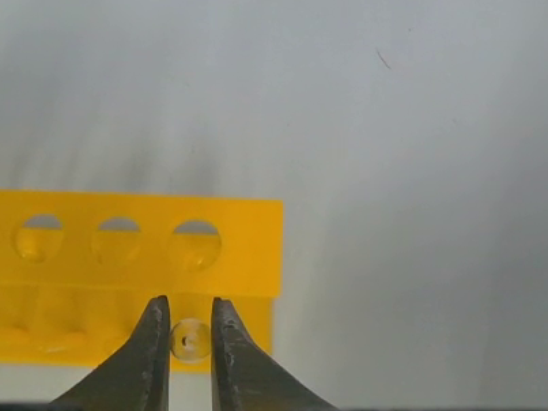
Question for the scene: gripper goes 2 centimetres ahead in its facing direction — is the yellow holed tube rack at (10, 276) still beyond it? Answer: yes
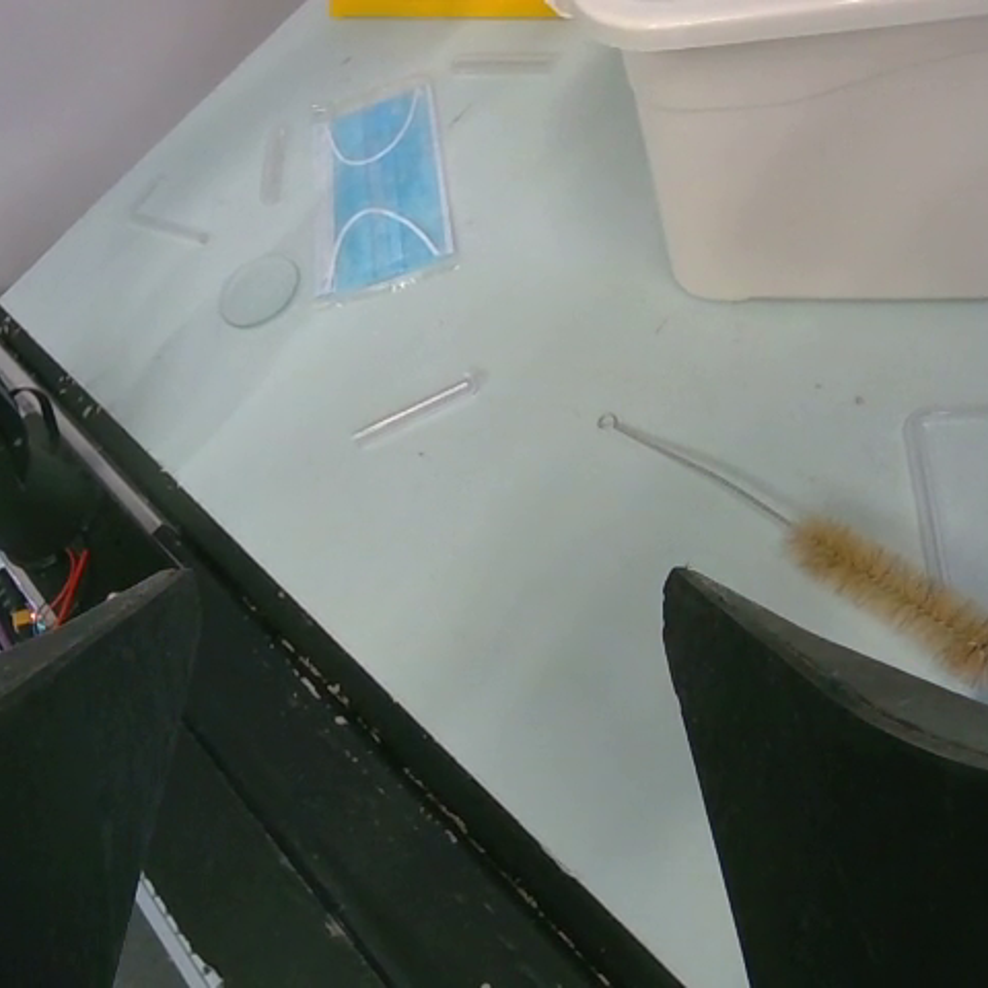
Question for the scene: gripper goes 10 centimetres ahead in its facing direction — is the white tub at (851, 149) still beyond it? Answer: yes
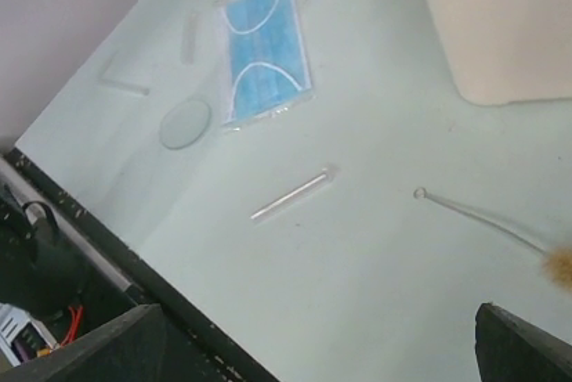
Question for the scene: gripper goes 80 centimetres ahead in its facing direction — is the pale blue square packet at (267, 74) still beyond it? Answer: no
